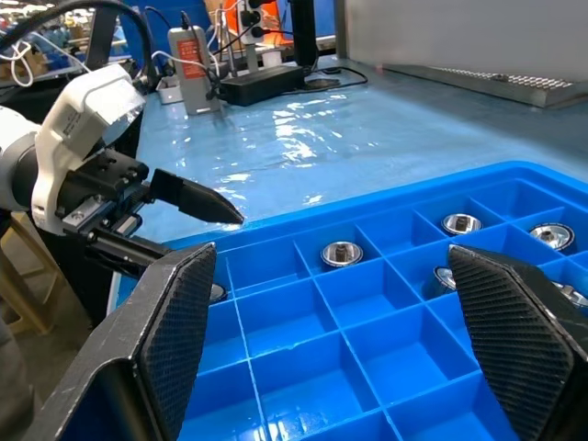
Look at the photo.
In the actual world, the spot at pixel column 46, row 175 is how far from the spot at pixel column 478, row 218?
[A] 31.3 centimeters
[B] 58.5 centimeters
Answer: [A]
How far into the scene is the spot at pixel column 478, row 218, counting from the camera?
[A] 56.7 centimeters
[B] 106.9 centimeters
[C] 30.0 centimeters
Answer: [C]
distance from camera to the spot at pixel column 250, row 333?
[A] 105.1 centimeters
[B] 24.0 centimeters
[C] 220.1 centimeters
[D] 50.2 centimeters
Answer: [B]
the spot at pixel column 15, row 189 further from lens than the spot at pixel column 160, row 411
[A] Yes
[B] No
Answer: [A]
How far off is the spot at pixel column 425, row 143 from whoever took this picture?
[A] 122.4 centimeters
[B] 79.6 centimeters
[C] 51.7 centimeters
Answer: [C]
